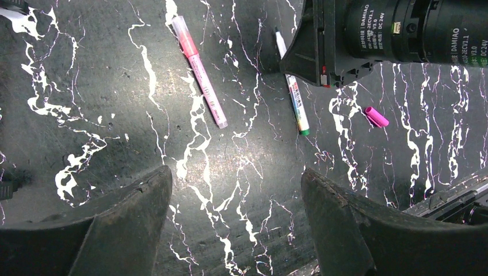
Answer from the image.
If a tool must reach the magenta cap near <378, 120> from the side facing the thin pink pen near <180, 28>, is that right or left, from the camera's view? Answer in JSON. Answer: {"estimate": "left"}
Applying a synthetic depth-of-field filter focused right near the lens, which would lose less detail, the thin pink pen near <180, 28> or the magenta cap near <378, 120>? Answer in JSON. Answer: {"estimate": "the thin pink pen"}
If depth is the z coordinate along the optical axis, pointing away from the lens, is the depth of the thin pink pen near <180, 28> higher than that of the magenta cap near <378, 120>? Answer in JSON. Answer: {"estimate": "no"}
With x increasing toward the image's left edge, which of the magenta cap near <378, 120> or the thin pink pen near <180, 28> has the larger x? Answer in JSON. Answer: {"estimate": "the thin pink pen"}
